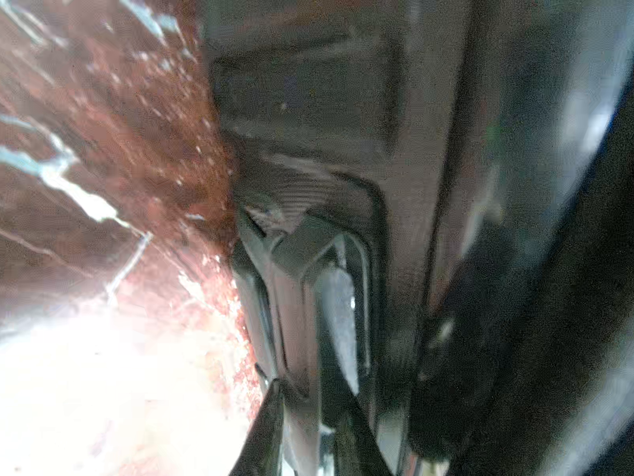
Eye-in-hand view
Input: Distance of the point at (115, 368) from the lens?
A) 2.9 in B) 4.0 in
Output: B
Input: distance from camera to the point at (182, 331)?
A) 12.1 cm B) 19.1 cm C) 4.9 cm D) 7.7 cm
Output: A
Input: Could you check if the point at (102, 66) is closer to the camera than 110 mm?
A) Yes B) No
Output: A
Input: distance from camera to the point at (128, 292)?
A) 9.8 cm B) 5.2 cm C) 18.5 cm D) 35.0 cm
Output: A
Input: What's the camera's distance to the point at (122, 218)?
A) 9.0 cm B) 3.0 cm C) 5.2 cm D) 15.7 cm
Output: A
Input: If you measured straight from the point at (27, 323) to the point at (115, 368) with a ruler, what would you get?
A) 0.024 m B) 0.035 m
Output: B
